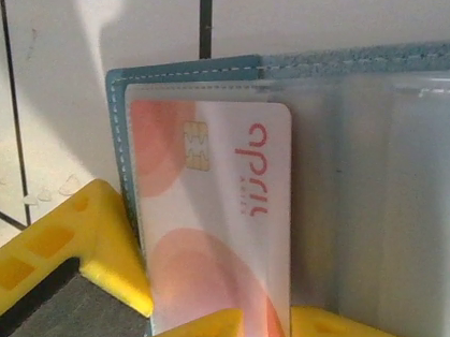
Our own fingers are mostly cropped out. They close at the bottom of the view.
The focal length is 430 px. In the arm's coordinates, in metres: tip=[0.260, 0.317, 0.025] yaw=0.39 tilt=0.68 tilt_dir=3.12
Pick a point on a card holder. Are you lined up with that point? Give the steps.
Card holder: at (449, 190)
Going straight down, the gripper lands at: (269, 325)
Error right in the picture ~ 0.035 m
Error up in the picture ~ 0.035 m
Picture right, in the arm's axes = (cos(yaw), sin(yaw)) = (cos(0.39), sin(0.39)) = (0.925, 0.380)
Picture up, in the arm's axes = (-sin(yaw), cos(yaw)) = (-0.380, 0.925)
Move = error right * picture right + error up * picture up = 0.035 * (0.925, 0.380) + 0.035 * (-0.380, 0.925) = (0.019, 0.046) m
New position = tip + move = (0.260, 0.317) + (0.019, 0.046) = (0.279, 0.363) m
Distance to move = sqrt(0.019**2 + 0.046**2) = 0.050 m
Lined up (within 0.02 m)? 0.050 >= 0.02, so no
